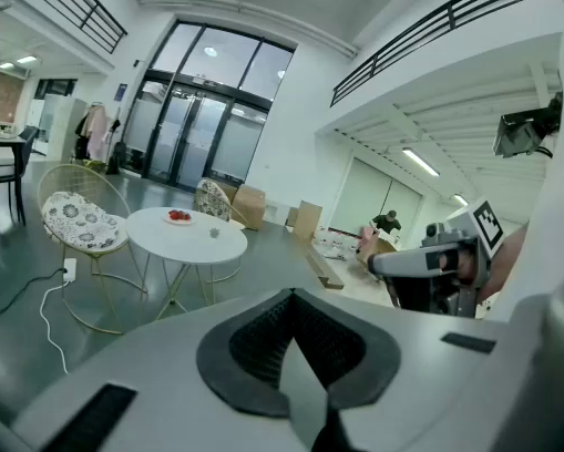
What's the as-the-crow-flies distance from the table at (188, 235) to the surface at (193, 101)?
4.41 m
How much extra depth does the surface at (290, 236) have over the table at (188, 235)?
2.99 m
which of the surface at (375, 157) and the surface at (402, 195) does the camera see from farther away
the surface at (402, 195)
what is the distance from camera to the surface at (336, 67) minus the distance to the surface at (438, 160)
0.57 m
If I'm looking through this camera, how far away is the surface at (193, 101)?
3.19 m
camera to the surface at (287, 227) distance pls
4.17 m
